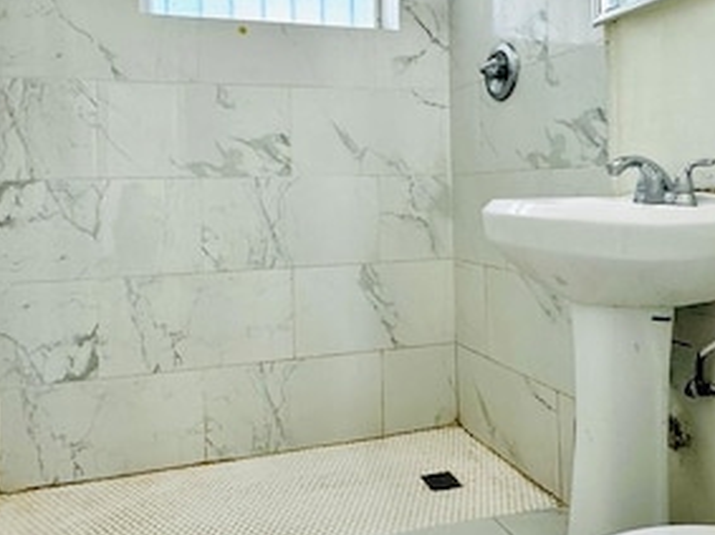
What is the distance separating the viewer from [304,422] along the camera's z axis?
2.06 metres

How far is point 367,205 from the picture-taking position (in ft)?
6.71

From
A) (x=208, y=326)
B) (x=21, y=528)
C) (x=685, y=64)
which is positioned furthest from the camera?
(x=208, y=326)

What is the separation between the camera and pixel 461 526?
1527mm

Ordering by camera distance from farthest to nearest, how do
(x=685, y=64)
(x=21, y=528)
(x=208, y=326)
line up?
(x=208, y=326)
(x=21, y=528)
(x=685, y=64)

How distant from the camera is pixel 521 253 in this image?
1.13 metres

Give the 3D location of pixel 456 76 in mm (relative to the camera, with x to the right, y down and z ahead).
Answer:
(321, -632, 2020)

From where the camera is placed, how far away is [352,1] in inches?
80.3

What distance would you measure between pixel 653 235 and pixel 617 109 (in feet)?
1.71

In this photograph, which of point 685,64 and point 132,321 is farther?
point 132,321

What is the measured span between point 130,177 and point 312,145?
55 cm

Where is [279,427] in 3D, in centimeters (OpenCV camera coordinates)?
(-24, 47, 204)

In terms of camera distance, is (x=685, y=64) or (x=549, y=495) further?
(x=549, y=495)

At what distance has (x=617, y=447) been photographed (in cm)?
116

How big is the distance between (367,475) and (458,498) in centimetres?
28

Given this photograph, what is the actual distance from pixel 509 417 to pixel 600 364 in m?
0.79

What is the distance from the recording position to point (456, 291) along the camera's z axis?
7.08 ft

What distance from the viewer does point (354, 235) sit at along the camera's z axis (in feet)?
6.71

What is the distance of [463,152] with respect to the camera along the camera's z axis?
202 cm

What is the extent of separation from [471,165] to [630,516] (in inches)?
43.4

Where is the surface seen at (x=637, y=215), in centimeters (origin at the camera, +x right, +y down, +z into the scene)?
(45, -9, 102)

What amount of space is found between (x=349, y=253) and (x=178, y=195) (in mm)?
559

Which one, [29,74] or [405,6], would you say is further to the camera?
[405,6]
